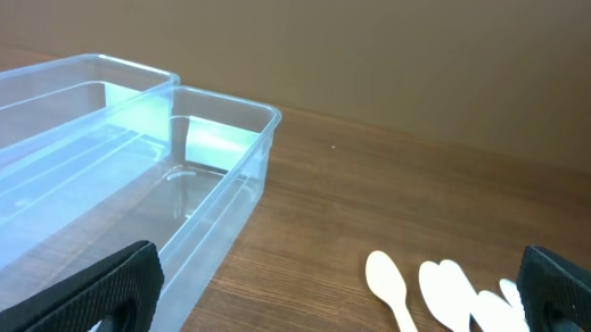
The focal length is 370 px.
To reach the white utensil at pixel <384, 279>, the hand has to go right.
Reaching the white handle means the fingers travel 2 inches to the right, 8 inches down and 6 inches forward.
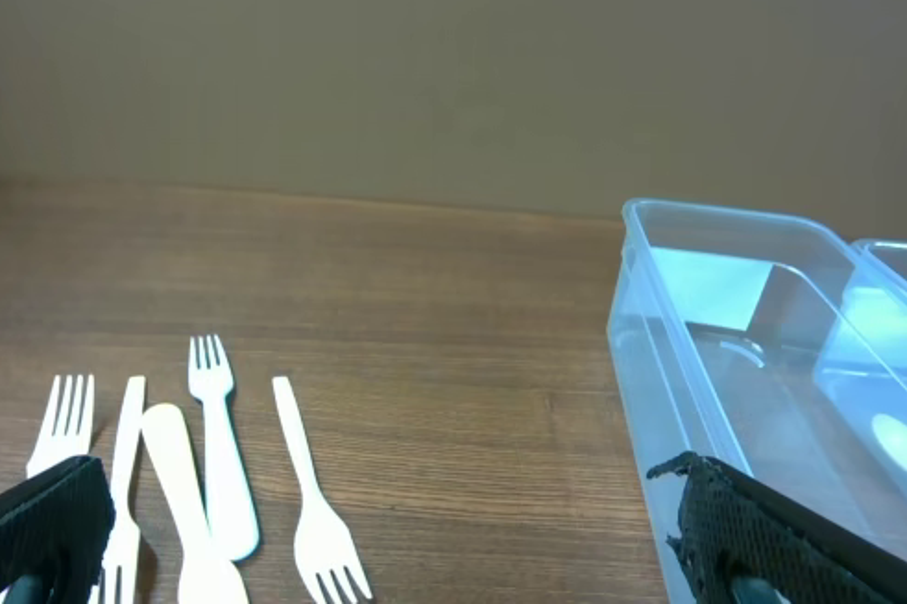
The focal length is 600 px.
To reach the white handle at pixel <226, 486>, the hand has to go left.
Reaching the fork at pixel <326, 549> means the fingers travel 1 inch to the left, 6 inches down and 5 inches forward.
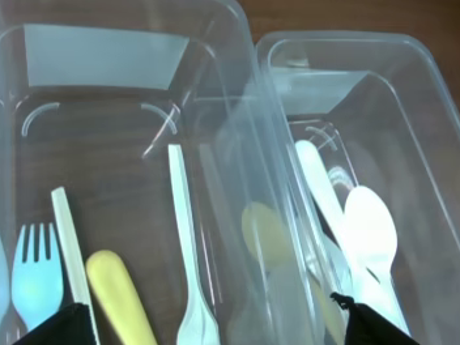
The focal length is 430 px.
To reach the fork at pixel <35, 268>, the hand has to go left.
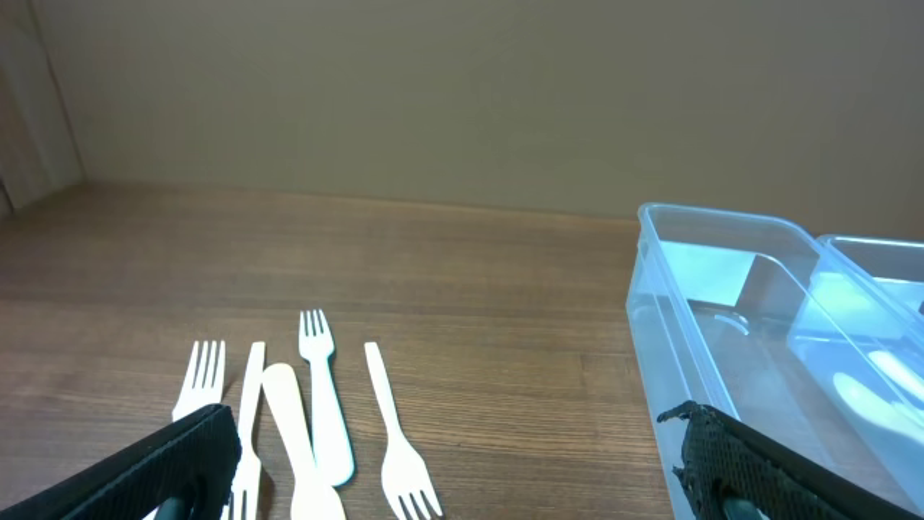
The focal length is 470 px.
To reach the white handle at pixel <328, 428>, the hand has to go left.
